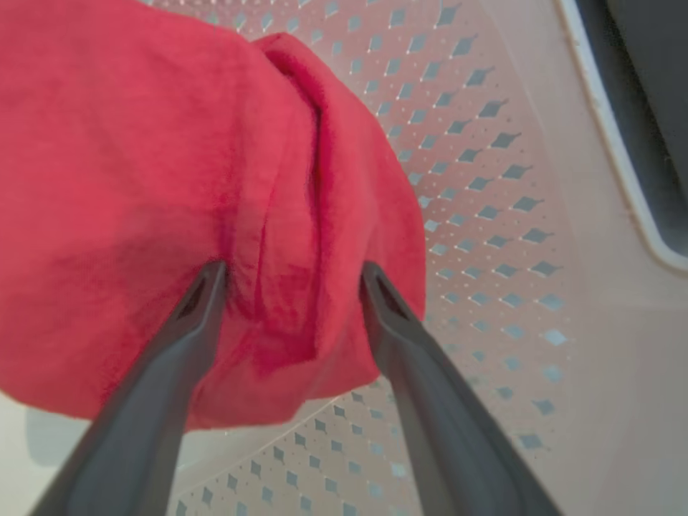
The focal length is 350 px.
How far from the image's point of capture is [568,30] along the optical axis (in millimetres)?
94

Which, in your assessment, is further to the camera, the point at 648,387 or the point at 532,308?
the point at 532,308

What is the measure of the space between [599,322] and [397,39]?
113mm

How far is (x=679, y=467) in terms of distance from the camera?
89mm

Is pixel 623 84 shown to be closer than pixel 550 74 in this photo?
No

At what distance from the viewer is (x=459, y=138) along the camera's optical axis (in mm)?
129

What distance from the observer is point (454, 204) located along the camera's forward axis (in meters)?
0.140

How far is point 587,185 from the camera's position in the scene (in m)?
0.105

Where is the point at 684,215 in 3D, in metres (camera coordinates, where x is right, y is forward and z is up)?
(0.283, 0.309, 0.036)

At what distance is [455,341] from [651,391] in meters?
0.061

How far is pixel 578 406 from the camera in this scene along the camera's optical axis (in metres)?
0.111

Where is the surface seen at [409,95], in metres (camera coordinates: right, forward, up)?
(0.025, 0.135, 0.062)

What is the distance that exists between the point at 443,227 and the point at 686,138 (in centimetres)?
26.0

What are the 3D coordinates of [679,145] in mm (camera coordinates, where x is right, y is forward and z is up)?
(255, 279, 85)

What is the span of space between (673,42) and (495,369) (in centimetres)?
28.1

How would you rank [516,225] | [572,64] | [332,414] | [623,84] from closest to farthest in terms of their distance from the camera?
1. [572,64]
2. [516,225]
3. [332,414]
4. [623,84]

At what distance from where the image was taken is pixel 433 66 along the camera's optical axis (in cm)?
12.2

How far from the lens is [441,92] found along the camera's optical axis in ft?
0.412

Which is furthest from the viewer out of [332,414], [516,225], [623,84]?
[623,84]

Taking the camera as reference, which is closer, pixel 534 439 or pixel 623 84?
pixel 534 439

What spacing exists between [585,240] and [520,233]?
19 mm

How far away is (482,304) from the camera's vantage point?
0.456 ft

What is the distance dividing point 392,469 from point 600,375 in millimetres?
77
